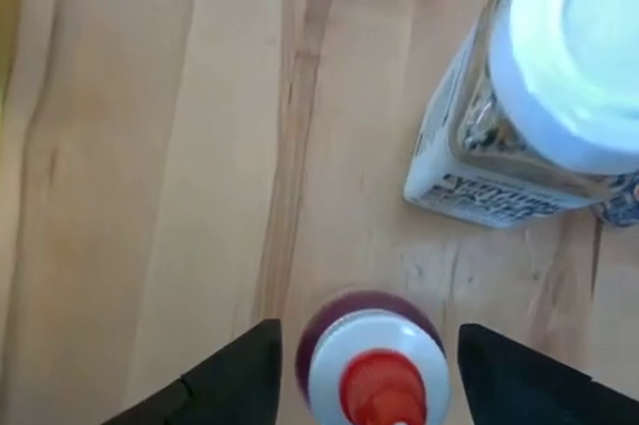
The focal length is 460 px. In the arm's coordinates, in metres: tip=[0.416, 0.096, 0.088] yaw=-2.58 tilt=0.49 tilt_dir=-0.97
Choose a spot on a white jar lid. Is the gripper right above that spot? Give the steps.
White jar lid: at (624, 64)
Where the gripper would land: (372, 340)
Gap right in the image ≈ 0.039 m
Gap up in the image ≈ 0.045 m
Image right, in the arm's axes = (cos(yaw), sin(yaw)) = (cos(-2.58), sin(-2.58)) = (-0.846, -0.533)
Image up, in the arm's axes = (-sin(yaw), cos(yaw)) = (0.533, -0.846)
Move = gap right * image right + gap up * image up = 0.039 * (-0.846, -0.533) + 0.045 * (0.533, -0.846) = (-0.009, -0.059) m
Goal = tip + move = (0.416, 0.096) + (-0.009, -0.059) = (0.407, 0.037) m
Length of the move = sqrt((-0.009)^2 + (-0.059)^2) = 0.060 m
Lined up (within 0.02 m)? 0.060 >= 0.02, so no
